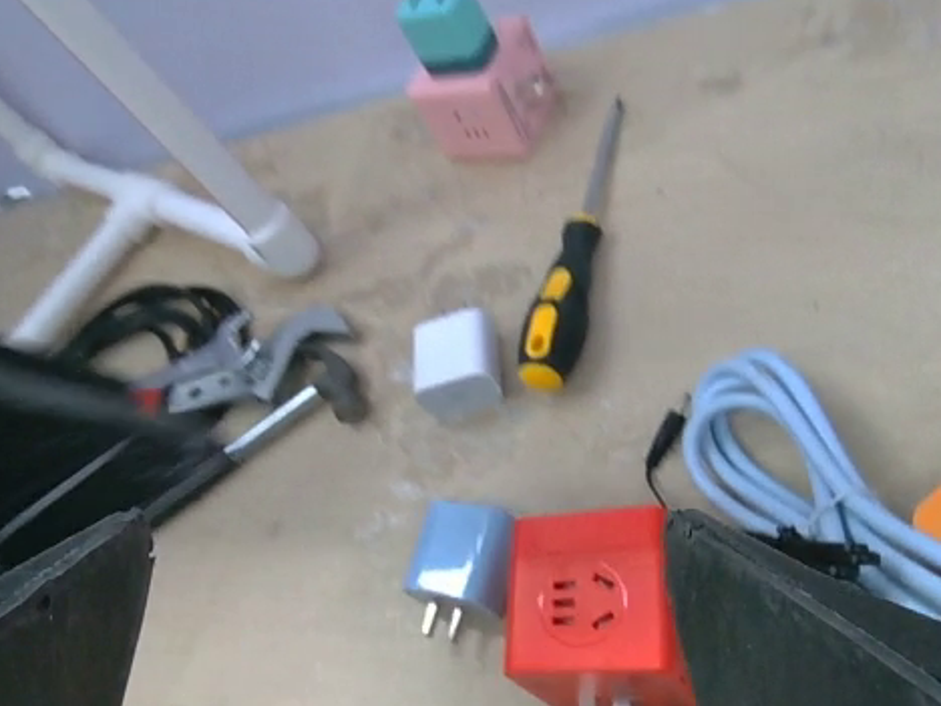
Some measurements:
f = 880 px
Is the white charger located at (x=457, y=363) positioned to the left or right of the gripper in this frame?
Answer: Right.
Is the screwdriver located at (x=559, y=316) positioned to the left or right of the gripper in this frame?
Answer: Right.
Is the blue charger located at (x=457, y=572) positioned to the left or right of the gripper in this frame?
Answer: Right.
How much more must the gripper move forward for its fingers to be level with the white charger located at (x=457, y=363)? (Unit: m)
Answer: 0.218 m.
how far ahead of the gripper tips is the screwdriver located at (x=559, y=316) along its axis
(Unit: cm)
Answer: 22.2 cm.
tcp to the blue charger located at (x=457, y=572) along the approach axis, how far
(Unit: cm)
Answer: 11.2 cm.
